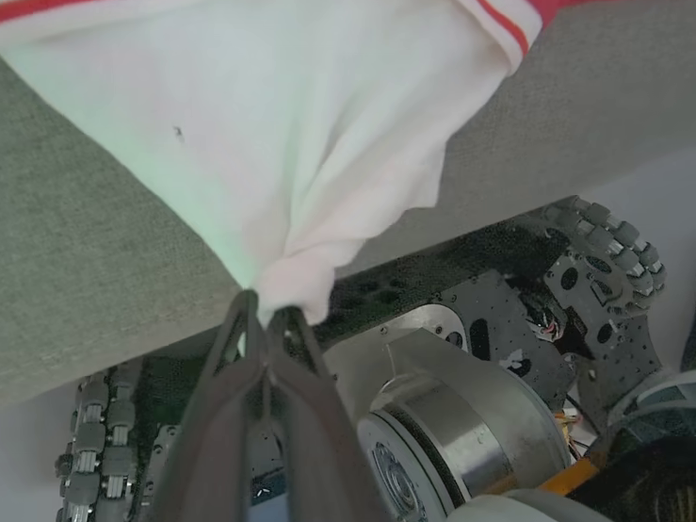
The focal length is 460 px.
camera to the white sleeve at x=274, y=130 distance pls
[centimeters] 11.2 cm
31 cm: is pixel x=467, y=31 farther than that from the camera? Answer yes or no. no
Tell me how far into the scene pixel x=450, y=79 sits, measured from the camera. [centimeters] 13.3 cm
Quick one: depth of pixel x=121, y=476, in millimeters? 335 mm
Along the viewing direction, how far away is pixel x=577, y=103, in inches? 7.8 in
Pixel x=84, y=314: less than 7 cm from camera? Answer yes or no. no
